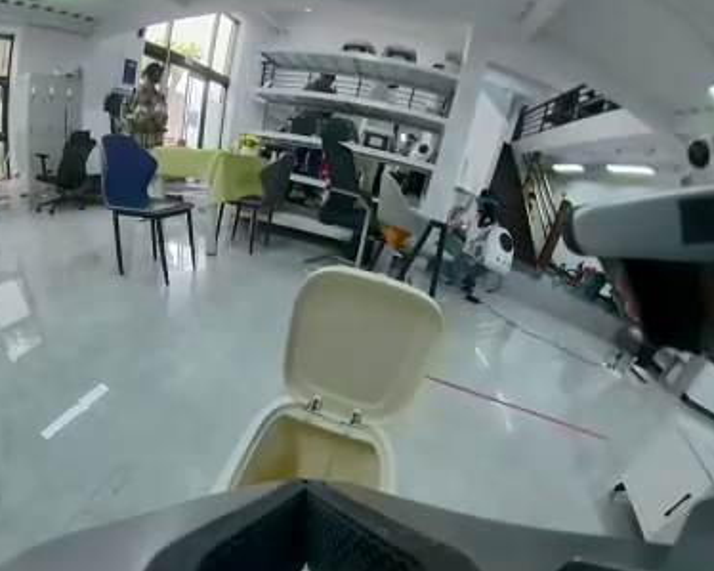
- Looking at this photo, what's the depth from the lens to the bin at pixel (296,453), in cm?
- ~47.0 cm
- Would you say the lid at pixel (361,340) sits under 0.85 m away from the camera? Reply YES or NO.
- YES
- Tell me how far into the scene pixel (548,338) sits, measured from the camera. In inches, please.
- ~96.8 in
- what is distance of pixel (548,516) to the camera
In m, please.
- ~0.748 m
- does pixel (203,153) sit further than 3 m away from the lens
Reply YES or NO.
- NO
